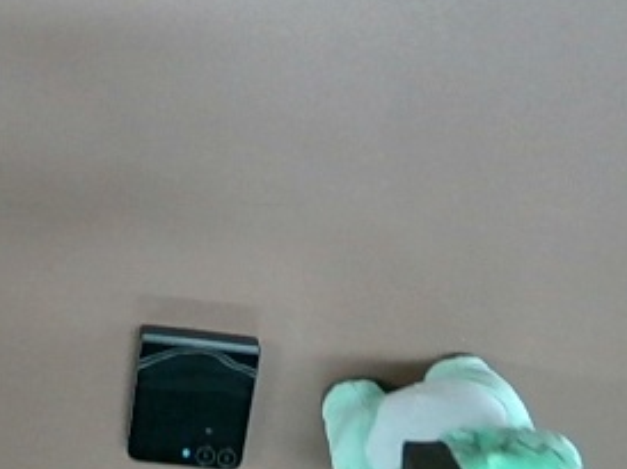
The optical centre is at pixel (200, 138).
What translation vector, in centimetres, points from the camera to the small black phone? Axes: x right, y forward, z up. -0.5, 52.0, -13.8
